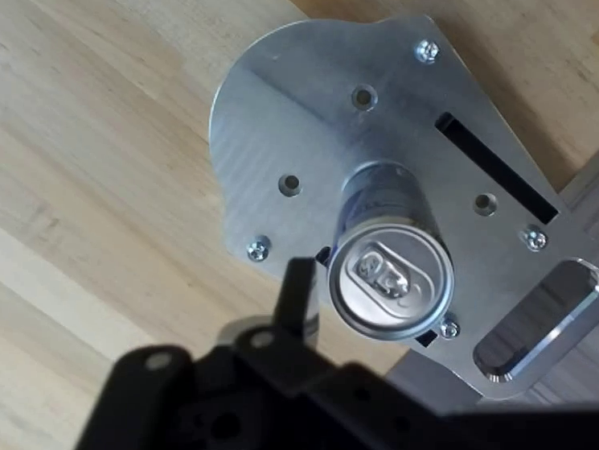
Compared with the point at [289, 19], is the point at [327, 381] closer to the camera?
yes
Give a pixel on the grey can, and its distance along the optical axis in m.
[393, 282], 0.24 metres
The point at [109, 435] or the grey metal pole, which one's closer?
I can't see the grey metal pole here.
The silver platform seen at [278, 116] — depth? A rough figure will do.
Relative to the camera, the silver platform seen at [278, 116] sits at a depth of 0.35 metres.
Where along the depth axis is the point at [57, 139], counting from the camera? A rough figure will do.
The estimated depth of the point at [57, 139] from the camera is 0.38 metres.
